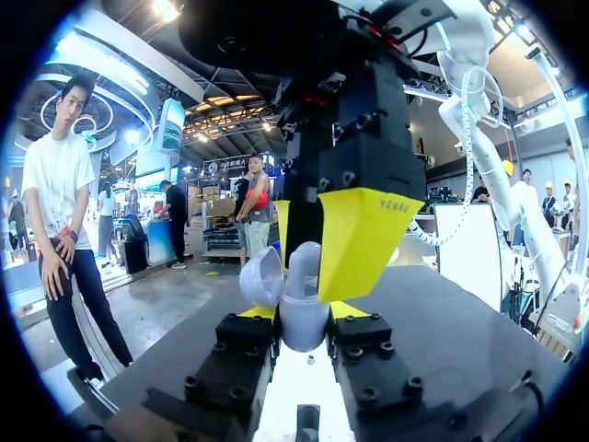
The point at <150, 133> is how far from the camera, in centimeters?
267.6 centimeters

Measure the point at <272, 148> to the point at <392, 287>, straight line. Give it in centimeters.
612.4 centimeters

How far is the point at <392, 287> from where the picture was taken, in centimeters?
46.6 centimeters

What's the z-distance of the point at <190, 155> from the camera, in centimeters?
520.6 centimeters

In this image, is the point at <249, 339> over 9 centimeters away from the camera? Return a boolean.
False

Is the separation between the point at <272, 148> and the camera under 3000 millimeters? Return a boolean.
False

